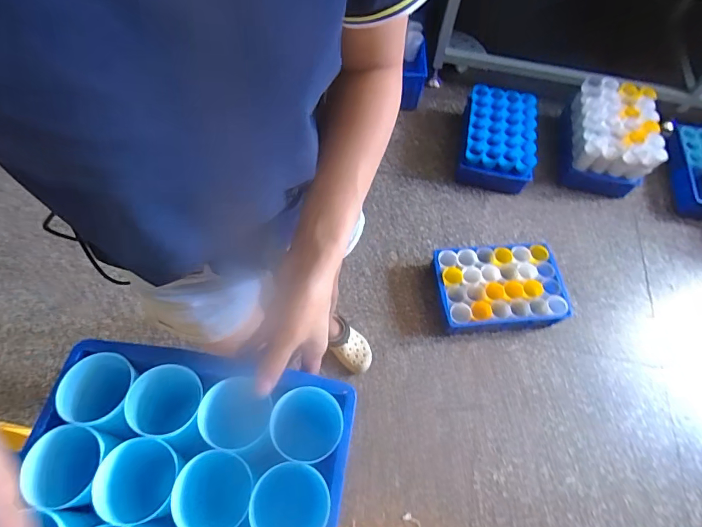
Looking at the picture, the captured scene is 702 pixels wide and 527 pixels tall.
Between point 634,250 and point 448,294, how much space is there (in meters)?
0.722

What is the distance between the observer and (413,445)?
1.136 m

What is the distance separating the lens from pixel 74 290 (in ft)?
4.190

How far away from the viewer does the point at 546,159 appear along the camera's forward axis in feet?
5.089

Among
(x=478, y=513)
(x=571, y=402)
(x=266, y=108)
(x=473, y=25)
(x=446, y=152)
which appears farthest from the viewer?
(x=473, y=25)

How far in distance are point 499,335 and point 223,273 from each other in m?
1.036

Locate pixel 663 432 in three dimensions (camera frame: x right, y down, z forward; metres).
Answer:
(0.875, 0.473, 1.133)

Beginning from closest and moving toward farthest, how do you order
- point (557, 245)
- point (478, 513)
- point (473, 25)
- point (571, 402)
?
point (478, 513), point (571, 402), point (557, 245), point (473, 25)

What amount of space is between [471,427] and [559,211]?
0.850 m

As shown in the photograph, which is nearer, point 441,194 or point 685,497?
point 685,497

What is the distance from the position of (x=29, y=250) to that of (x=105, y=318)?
0.329 m

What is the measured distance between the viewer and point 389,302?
1320 millimetres

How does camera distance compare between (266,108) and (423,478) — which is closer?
(266,108)

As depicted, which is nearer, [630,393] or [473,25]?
[630,393]

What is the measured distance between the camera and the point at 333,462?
0.345 meters

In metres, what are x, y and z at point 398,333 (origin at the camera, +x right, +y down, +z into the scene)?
(0.151, 0.220, 1.277)

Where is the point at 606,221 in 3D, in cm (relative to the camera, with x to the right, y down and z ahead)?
(90.8, -14.9, 143.9)

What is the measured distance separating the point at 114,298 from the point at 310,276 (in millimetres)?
1184

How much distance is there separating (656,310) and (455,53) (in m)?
1.288

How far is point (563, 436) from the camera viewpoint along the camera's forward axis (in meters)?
1.142

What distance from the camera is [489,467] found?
3.613ft

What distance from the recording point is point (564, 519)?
41.07 inches

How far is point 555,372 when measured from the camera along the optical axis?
1.214m
